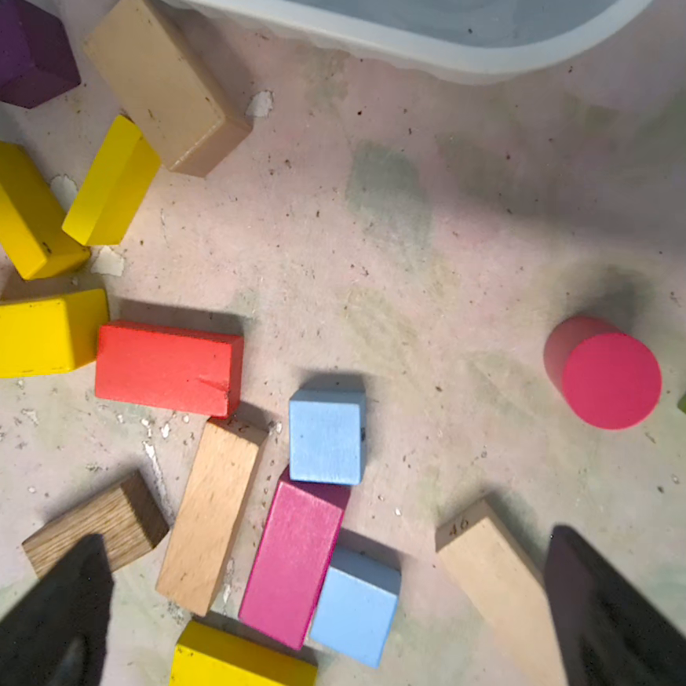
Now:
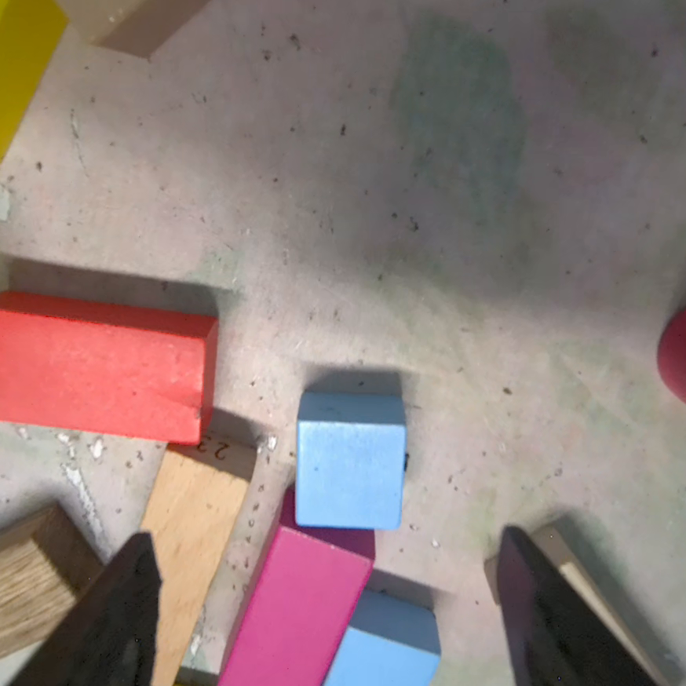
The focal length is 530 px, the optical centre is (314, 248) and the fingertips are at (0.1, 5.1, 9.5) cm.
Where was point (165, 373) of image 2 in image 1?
[206, 367]
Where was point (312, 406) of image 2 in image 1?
[301, 394]
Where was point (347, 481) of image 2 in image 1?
[322, 446]
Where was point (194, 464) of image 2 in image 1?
[223, 432]
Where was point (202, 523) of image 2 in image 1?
[228, 477]
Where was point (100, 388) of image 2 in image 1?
[168, 377]
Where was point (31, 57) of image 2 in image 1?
[142, 180]
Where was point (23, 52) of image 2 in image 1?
[137, 178]
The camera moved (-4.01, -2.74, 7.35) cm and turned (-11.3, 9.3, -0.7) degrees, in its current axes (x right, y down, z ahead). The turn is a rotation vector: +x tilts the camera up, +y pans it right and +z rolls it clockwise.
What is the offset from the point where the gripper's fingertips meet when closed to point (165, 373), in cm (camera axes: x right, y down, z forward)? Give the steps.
In image 1: (206, 367)
Lens distortion: small
Without the rotation = (206, 367) rotated by (11.3, -9.3, 0.7) degrees = (115, 261)
Parallax in y = 261 - 373 = -112 px
Pixels from centre = 261 - 248 = 13 px
Depth = (focal length · move down - pixels from centre · move ahead) / parallax = (530 · (-2.74) - 13 · 7.35) / (-112) = (-1452.2 - 95.55) / (-112) = -1547.75 / (-112) = 13.8 cm
Right of the camera ≈ -3.9 cm
Down from the camera ≈ 3.0 cm
Offset = (right, down, depth) - fingertips = (-3.9, 3.0, 13.8) - (0.1, 5.1, 9.5) = (-4.0, -2.1, 4.3) cm
Between the fingers? no
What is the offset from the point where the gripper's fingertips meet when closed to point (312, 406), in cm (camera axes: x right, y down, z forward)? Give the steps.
In image 1: (301, 394)
Lens distortion: small
Without the rotation = (301, 394) rotated by (11.3, -9.3, 0.7) degrees = (214, 287)
Parallax in y = 287 - 406 = -119 px
Pixels from centre = 287 - 248 = 39 px
Depth = (focal length · move down - pixels from centre · move ahead) / parallax = (530 · (-2.74) - 39 · 7.35) / (-119) = (-1452.2 - 286.65) / (-119) = -1738.85 / (-119) = 14.6 cm
Right of the camera ≈ -0.1 cm
Down from the camera ≈ 4.1 cm
Offset = (right, down, depth) - fingertips = (-0.1, 4.1, 14.6) - (0.1, 5.1, 9.5) = (-0.2, -1.0, 5.1) cm
Between the fingers? no
